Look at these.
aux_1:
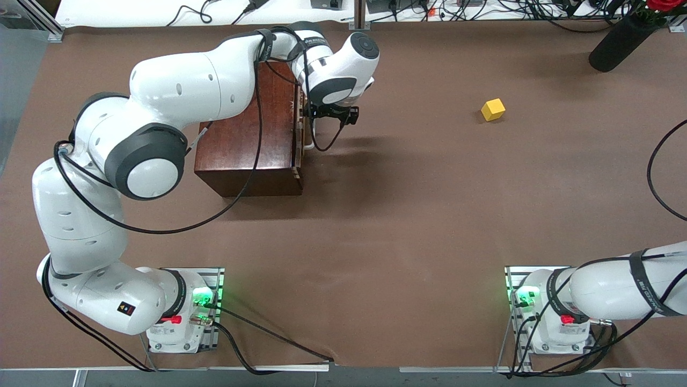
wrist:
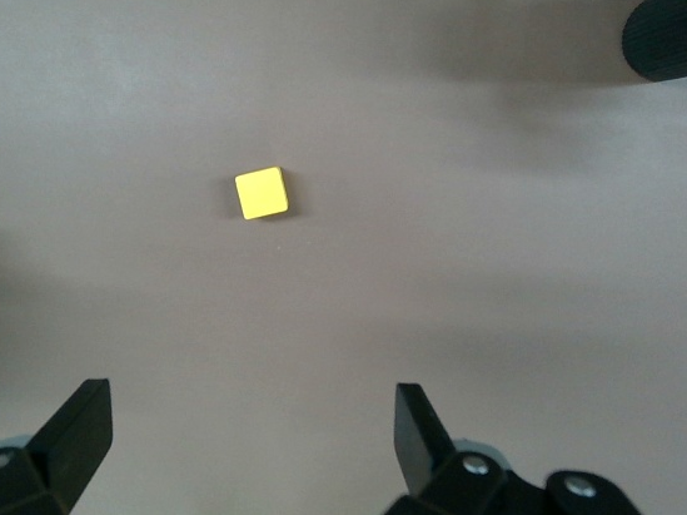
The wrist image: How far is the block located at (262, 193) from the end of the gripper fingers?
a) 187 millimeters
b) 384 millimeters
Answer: b
